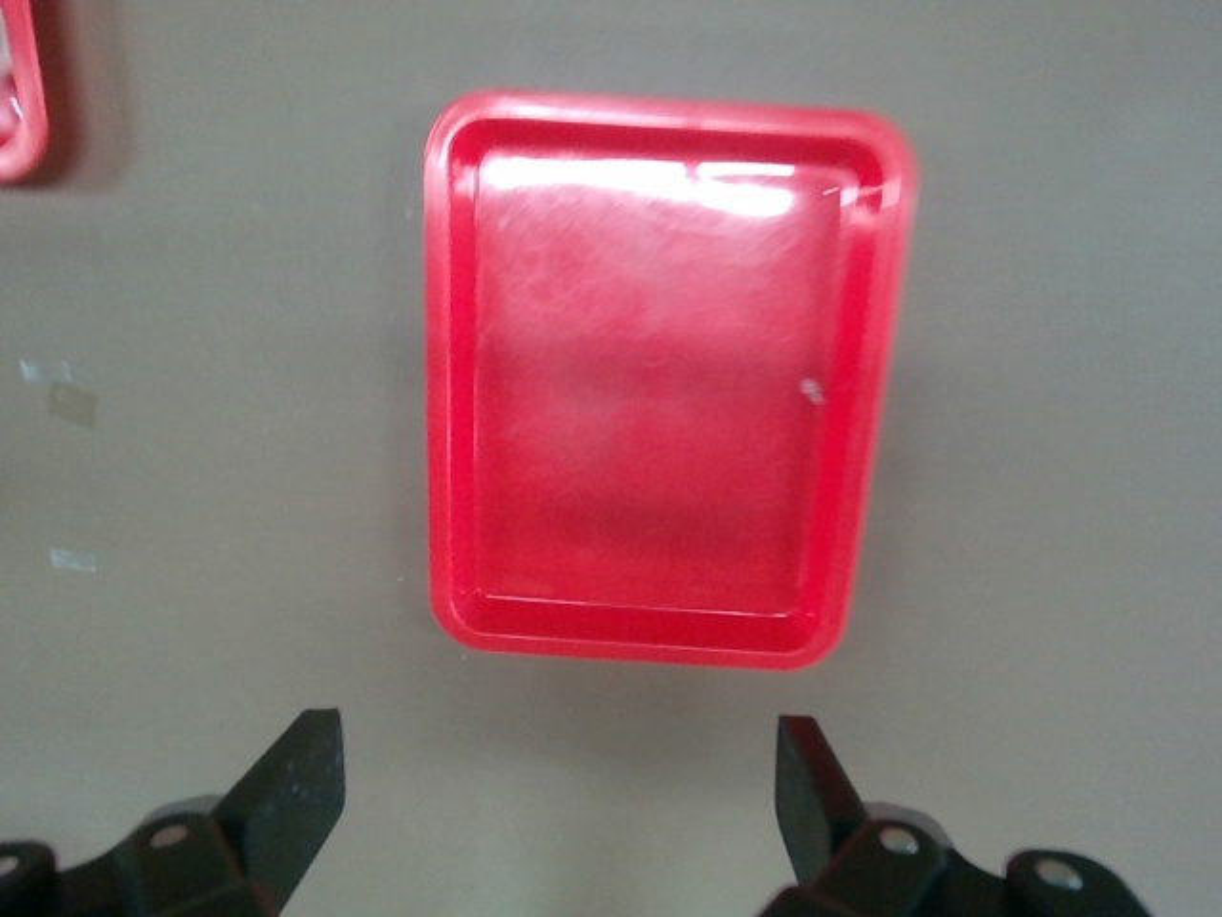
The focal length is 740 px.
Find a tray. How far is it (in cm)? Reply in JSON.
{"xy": [663, 377], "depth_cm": 45.6}
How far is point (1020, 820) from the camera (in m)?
0.54
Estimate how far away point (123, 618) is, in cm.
51.9
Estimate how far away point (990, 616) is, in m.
0.49
